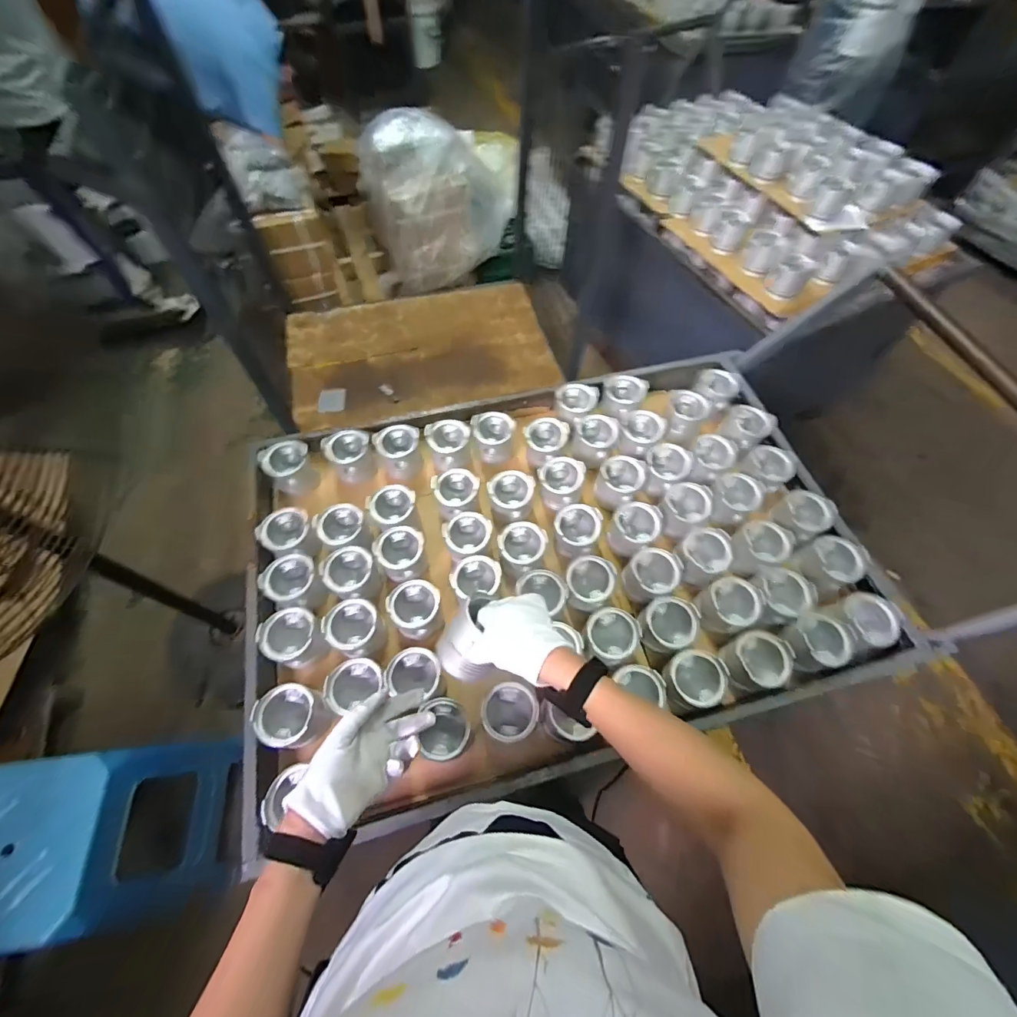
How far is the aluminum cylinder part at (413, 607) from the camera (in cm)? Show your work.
Edge pixels: (413, 579), (413, 644)
Real size ~ 11.2 cm
Size in pixels = 644 - 579 = 65 px
Focal length ~ 440 px
Distance = focal length * real size / size in pixels = 440 * 11.2 / 65 = 75.8 cm
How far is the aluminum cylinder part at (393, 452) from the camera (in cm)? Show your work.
Edge pixels: (397, 424), (397, 481)
Real size ~ 12.2 cm
Size in pixels = 481 - 424 = 57 px
Distance = focal length * real size / size in pixels = 440 * 12.2 / 57 = 94.2 cm
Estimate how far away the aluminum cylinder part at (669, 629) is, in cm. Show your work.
Edge pixels: (639, 625), (700, 625)
Real size ~ 10.5 cm
Size in pixels = 700 - 639 = 61 px
Distance = focal length * real size / size in pixels = 440 * 10.5 / 61 = 75.7 cm
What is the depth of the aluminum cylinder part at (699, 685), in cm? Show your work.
Edge pixels: (661, 674), (727, 674)
Real size ~ 10.8 cm
Size in pixels = 727 - 661 = 66 px
Distance = focal length * real size / size in pixels = 440 * 10.8 / 66 = 72.0 cm
